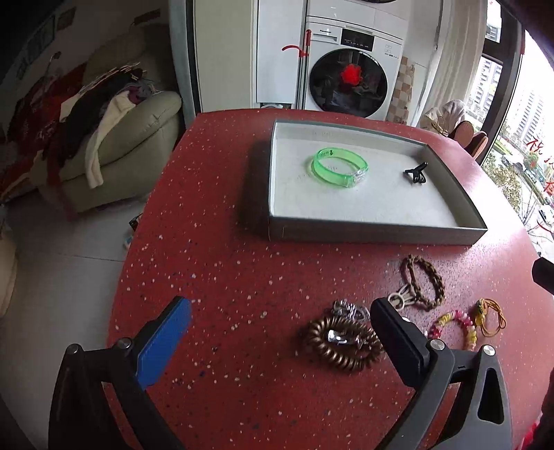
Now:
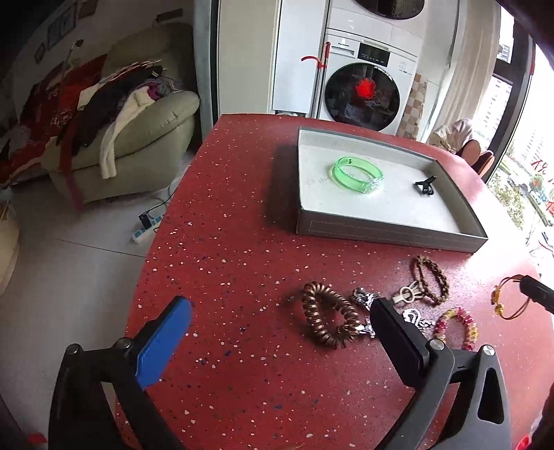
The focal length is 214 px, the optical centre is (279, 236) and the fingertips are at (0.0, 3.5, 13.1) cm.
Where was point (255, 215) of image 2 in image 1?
[227, 222]
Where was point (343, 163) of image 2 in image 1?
[324, 156]
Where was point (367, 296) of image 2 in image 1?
[349, 308]
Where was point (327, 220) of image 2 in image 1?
[302, 225]
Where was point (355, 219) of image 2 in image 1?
[333, 222]
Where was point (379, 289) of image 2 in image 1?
[364, 298]
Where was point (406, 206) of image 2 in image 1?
[395, 198]
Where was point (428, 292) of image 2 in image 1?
[420, 296]
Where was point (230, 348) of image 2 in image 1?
[204, 369]
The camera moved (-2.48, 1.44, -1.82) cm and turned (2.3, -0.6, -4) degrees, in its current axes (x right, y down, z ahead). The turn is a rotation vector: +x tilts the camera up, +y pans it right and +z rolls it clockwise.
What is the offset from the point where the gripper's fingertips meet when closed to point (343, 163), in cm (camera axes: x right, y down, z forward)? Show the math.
Match in image 1: (324, 156)
Lens distortion: too large to triangulate
Depth ≈ 30.3 cm
Right of the camera ≈ 9.8 cm
Down from the camera ≈ -11.1 cm
Offset = (right, down, depth) - fingertips = (9.8, -11.1, 30.3) - (0.0, 3.5, 13.1) = (9.8, -14.6, 17.2) cm
Would closing now pinch that exact spot? no
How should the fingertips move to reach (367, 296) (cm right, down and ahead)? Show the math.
Match in image 1: (349, 308)
Lens distortion: small
Without the rotation = (349, 308) rotated by (-2.3, 0.6, 4) degrees = (347, 323)
Parallax in y = 323 - 296 = 27 px
Pixels from centre = 323 - 236 = 87 px
Depth = (focal length · move down - pixels from centre · move ahead) / parallax = (214 · 1.44 - 87 · (-1.82)) / 27 = (308.16 - (-158.34)) / 27 = 466.5 / 27 = 17.3 cm
Right of the camera ≈ 7.8 cm
Down from the camera ≈ 5.3 cm
Offset = (right, down, depth) - fingertips = (7.8, 5.3, 17.3) - (0.0, 3.5, 13.1) = (7.8, 1.8, 4.2) cm
Would closing now pinch that exact spot? no
